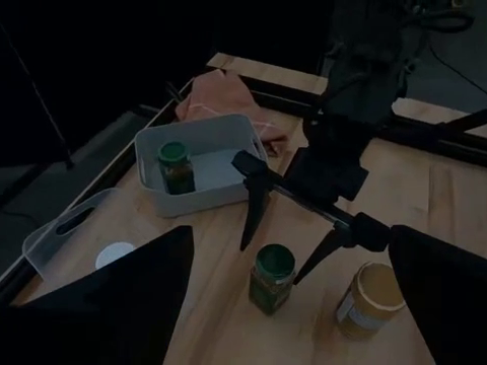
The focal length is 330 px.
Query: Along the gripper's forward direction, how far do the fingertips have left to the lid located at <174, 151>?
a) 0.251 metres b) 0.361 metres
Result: b
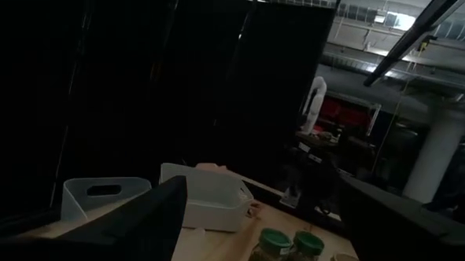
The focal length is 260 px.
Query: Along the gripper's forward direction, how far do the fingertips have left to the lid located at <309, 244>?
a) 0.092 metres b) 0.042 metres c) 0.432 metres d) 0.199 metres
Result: d
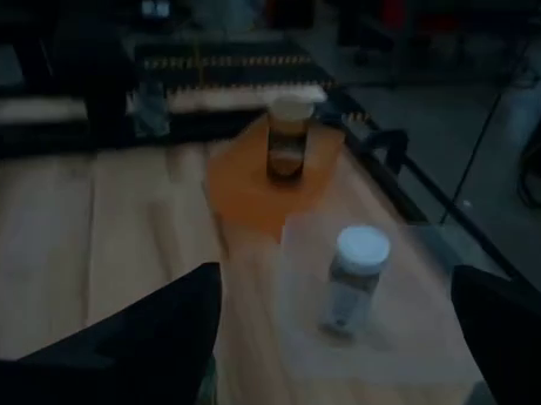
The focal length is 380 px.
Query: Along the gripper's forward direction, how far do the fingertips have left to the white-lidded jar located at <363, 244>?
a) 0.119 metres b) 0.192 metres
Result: b
